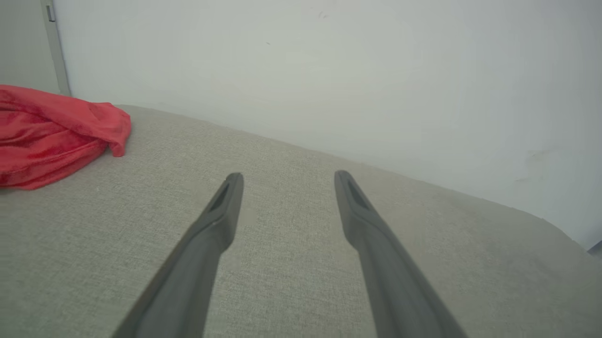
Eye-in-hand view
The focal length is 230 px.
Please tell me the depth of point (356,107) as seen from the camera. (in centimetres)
About 62.1 centimetres
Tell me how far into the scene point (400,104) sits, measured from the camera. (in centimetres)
About 61.2 centimetres
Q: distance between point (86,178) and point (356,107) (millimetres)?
About 567 millimetres
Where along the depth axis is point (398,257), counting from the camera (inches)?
About 2.5 inches
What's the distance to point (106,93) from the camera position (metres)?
About 0.643 metres
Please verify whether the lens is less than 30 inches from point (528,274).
Yes
